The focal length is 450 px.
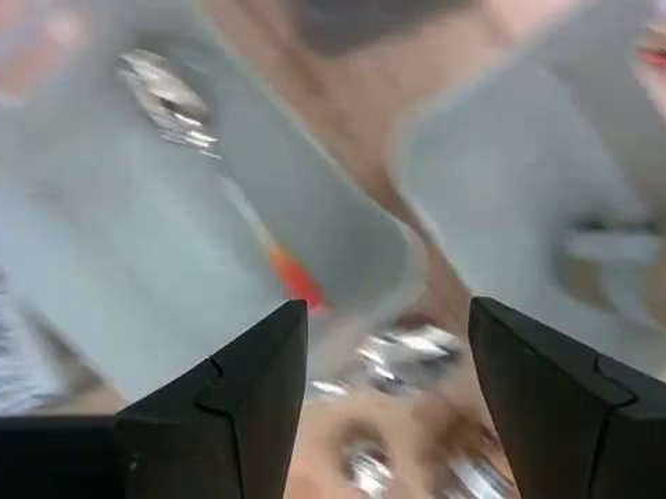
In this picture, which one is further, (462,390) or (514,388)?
(462,390)

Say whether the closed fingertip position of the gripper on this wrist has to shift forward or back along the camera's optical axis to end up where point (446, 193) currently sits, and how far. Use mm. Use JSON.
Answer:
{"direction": "forward", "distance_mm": 162}

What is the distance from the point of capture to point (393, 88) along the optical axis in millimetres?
269

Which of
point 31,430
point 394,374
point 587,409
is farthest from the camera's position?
point 394,374

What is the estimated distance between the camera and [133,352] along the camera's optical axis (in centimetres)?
24.8

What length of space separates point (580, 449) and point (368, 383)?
0.726 feet

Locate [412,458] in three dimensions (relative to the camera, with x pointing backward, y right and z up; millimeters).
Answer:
(-282, 51, -132)

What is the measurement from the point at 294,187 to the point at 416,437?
173 mm

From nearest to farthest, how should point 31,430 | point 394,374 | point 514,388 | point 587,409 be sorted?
1. point 31,430
2. point 587,409
3. point 514,388
4. point 394,374

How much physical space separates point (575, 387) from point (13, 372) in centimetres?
26.5

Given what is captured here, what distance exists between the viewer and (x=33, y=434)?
0.036 meters

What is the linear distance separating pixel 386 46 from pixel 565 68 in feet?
0.344

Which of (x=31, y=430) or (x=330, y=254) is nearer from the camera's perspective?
(x=31, y=430)

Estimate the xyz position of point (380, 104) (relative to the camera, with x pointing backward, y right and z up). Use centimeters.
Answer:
(-27.0, 2.9, 8.7)

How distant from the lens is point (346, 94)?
0.885ft

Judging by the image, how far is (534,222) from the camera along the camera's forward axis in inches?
10.71

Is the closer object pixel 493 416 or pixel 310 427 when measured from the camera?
pixel 493 416

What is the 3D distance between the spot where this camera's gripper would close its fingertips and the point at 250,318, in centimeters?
18.0

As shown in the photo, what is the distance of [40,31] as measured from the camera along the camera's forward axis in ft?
0.872

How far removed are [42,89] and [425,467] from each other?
0.323 meters

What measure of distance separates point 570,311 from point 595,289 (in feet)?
0.079

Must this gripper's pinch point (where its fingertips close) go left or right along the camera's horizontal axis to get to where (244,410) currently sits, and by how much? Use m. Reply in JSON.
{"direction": "left", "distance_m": 0.028}

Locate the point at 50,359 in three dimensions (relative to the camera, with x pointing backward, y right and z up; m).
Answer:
(-0.239, -0.146, -0.057)

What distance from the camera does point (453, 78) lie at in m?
0.269

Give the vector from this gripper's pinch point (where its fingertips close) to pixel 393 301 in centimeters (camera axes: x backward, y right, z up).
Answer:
(-16.7, 2.1, -1.4)

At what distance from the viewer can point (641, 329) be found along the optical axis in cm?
27.1

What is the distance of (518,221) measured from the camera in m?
0.272
